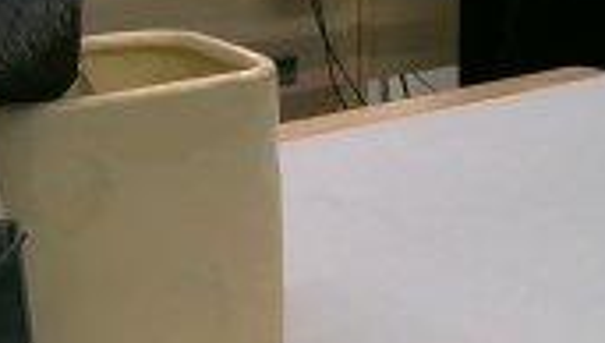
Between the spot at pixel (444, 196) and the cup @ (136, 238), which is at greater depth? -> Depth comparison of the spot at pixel (444, 196) and the cup @ (136, 238): the farther is the spot at pixel (444, 196).
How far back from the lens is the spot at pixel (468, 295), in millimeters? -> The spot at pixel (468, 295) sits 315 millimeters from the camera.
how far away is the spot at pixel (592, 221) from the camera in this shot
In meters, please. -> From the lens, the spot at pixel (592, 221) is about 0.380 meters away.
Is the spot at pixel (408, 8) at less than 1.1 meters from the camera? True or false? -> false
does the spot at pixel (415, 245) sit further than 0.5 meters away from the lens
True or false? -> false
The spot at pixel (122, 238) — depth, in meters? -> The spot at pixel (122, 238) has a depth from the camera of 0.203 meters.
